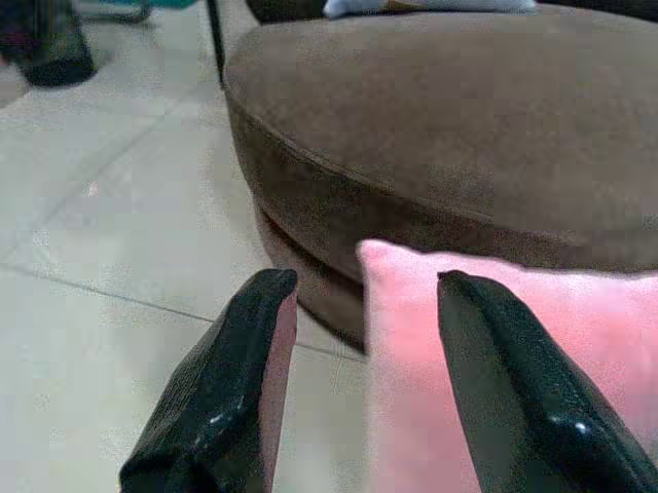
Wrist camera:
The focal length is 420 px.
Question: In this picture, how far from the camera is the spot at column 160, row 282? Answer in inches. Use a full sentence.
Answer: The camera is separated from the spot at column 160, row 282 by 28.0 inches.

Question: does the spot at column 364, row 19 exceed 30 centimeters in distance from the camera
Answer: Yes

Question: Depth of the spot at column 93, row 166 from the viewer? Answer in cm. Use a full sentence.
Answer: The spot at column 93, row 166 is at a depth of 92.6 centimeters.

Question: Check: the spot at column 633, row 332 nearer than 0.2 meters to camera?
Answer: No

